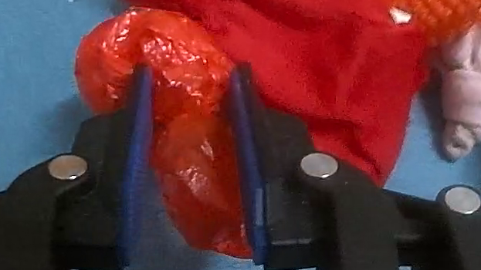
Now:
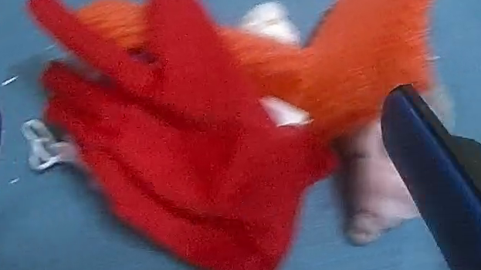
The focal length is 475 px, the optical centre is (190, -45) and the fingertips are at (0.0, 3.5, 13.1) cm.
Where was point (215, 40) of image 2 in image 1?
out of view
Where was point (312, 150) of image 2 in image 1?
[421, 52]
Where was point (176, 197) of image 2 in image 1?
[291, 96]
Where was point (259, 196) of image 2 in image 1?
[374, 96]
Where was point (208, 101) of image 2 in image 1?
out of view
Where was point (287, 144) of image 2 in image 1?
[402, 42]
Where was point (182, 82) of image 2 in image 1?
out of view
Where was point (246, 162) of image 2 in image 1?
[365, 58]
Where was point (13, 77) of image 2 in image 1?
out of view
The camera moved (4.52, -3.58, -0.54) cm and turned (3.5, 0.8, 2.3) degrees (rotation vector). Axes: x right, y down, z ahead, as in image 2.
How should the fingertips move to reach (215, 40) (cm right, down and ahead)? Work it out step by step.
Match in image 1: out of view, so can't triangulate
Estimated depth ≈ 20.6 cm
Right of the camera = (x - centre x) * depth / focal length = (215 - 190) * 20.6 / 475 = 1.1 cm
Down from the camera = (y - centre y) * depth / focal length = (40 - (-45)) * 20.6 / 475 = 3.7 cm
Offset = (right, down, depth) - fingertips = (1.1, 3.7, 20.6) - (0.0, 3.5, 13.1) = (1.1, 0.2, 7.5) cm
Would closing now pinch that exact spot? no
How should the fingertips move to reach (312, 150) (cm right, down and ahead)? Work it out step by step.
Match in image 1: (421, 52)
Lens distortion: too large to triangulate
Estimated depth ≈ 18.7 cm
Right of the camera ≈ 5.2 cm
Down from the camera ≈ 8.4 cm
Offset = (right, down, depth) - fingertips = (5.2, 8.4, 18.7) - (0.0, 3.5, 13.1) = (5.2, 4.9, 5.6) cm
Would closing now pinch that exact spot? no
